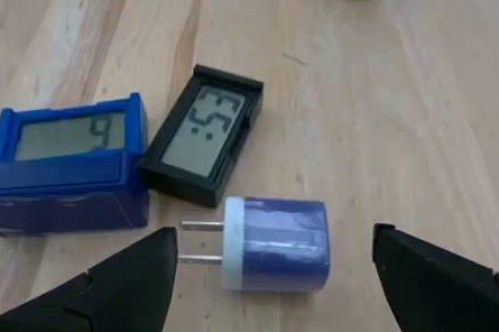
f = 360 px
Question: If I put my fingers on the left side of the black clock located at (204, 126), from the camera's view, are they between the black clock located at (204, 126) and the blue clock located at (49, 177)?
Answer: yes

Question: Were this image turned on its side clockwise, would the black clock located at (204, 126) be shown above or below the blue clock located at (49, 177)?
Answer: below

